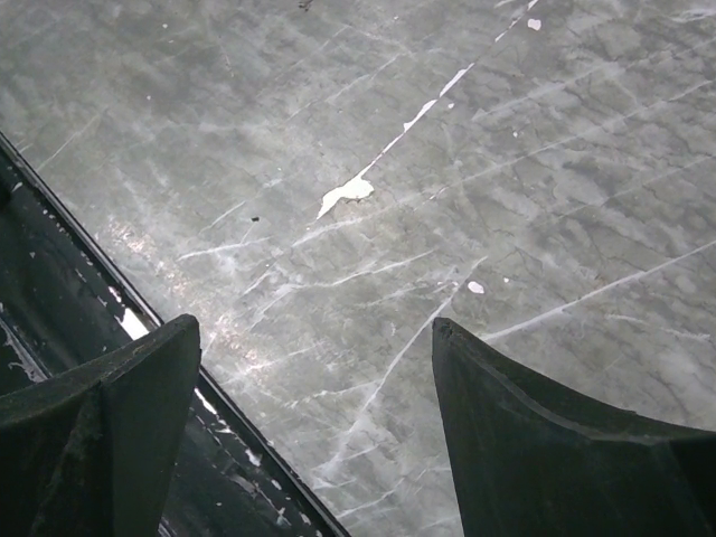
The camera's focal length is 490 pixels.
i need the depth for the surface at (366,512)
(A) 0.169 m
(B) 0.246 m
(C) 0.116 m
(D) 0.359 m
B
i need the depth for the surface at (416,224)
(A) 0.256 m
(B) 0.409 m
A
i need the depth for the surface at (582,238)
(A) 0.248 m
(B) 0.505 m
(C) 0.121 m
A
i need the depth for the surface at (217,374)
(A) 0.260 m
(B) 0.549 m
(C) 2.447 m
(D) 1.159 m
A
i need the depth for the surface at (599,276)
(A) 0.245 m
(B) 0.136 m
A
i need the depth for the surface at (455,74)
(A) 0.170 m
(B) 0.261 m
B
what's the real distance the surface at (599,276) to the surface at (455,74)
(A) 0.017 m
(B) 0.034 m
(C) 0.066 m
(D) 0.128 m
D
